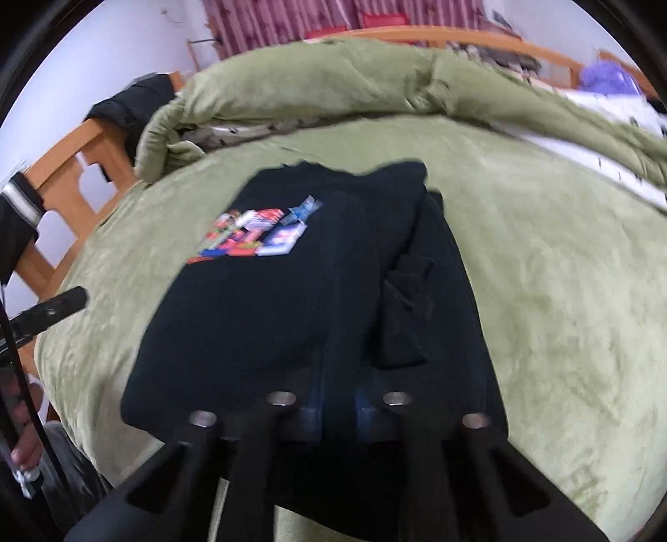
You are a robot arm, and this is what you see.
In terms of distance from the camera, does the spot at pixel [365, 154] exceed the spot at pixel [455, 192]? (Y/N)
Y
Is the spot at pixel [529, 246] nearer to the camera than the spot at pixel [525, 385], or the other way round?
I'd say the spot at pixel [525, 385].
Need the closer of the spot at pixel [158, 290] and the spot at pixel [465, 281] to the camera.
It's the spot at pixel [465, 281].
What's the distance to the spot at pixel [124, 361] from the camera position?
Around 221 mm.
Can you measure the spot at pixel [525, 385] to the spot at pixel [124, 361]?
Just about 405 mm.
